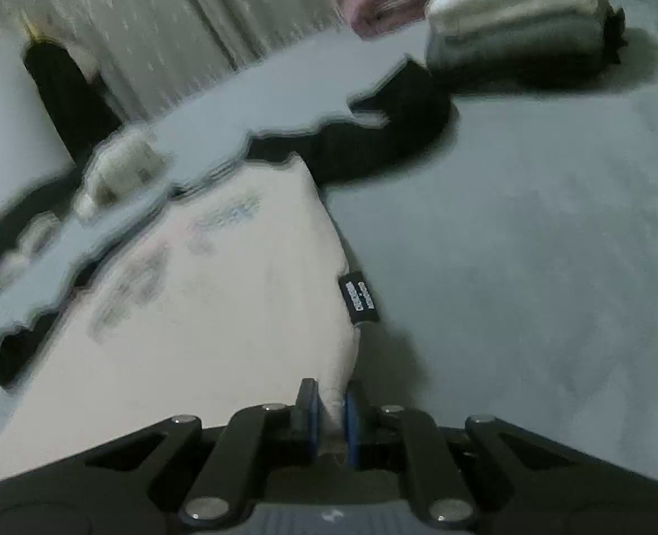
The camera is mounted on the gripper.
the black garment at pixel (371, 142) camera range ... 33.7 cm
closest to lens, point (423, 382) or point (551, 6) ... point (423, 382)
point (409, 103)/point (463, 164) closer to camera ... point (463, 164)
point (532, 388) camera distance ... 14.4 cm
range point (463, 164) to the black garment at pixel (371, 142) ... 8.5 cm
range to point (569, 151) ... 24.1 cm
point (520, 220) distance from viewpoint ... 21.7 cm
